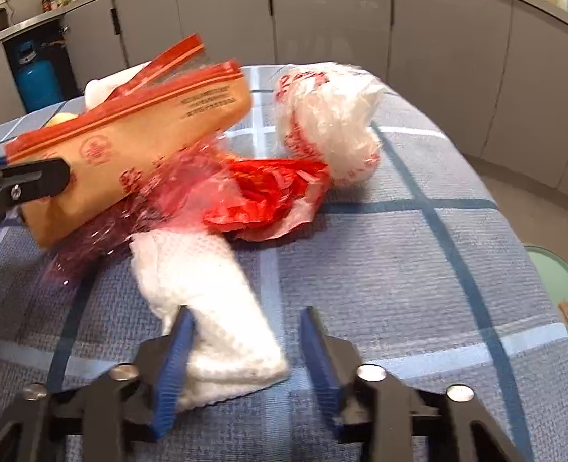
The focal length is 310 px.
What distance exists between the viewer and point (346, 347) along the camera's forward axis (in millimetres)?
92

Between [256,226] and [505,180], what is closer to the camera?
[256,226]

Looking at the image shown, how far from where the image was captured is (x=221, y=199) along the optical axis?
15.9cm

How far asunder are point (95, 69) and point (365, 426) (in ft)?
6.291

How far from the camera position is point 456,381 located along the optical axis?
0.356 ft

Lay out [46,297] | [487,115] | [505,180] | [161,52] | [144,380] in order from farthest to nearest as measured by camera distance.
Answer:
[161,52] > [505,180] > [487,115] > [46,297] > [144,380]

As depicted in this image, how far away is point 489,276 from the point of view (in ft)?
0.485

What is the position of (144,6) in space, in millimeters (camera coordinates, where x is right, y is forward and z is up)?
(-583, 1029, 1023)

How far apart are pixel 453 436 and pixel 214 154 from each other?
0.166m

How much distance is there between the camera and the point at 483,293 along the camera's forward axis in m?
0.140

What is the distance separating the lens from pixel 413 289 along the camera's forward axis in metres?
0.146

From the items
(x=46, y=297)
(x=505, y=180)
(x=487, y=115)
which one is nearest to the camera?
(x=46, y=297)

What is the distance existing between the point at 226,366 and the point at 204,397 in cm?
1.6

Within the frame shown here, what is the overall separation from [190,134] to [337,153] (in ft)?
0.279

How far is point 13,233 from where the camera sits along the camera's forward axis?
173 mm

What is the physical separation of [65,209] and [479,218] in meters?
0.249

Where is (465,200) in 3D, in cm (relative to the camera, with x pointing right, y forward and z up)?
(13.1, 19.5, 2.2)

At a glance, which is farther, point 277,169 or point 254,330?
point 277,169

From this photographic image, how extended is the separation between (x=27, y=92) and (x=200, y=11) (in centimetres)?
112.2

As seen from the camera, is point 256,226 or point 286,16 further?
point 286,16

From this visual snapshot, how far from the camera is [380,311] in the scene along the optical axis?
0.450 feet

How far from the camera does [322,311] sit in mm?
139

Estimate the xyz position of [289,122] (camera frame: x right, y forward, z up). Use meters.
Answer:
(0.004, 0.183, 0.066)
